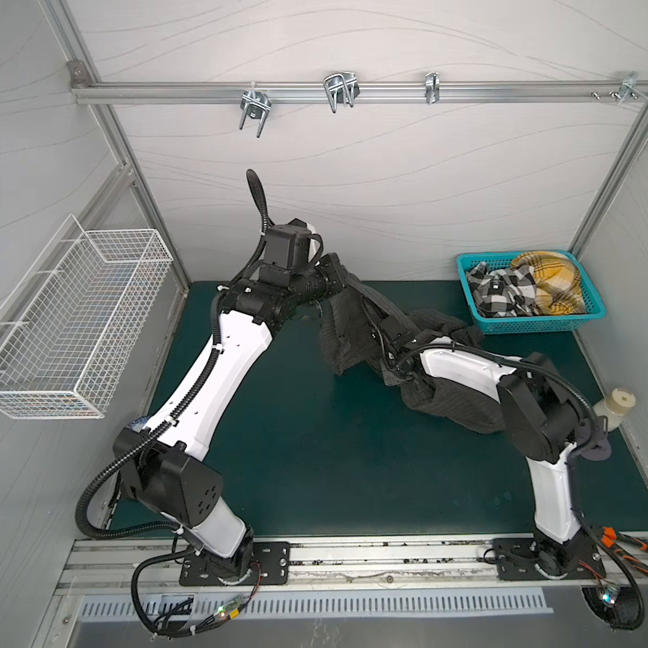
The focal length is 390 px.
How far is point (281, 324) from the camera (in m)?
0.548
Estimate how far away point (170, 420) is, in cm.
42.9
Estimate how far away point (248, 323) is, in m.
0.511
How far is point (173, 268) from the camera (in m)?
1.201
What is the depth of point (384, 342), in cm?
79.6
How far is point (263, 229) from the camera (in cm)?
56.6
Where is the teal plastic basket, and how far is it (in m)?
(485, 325), 1.060 m
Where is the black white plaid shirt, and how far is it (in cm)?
(501, 292), 108.0 cm
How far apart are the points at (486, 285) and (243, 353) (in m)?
0.808
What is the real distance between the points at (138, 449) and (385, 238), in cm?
92.0
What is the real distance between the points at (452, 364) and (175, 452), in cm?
41.9
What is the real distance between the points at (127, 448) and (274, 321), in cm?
21.8
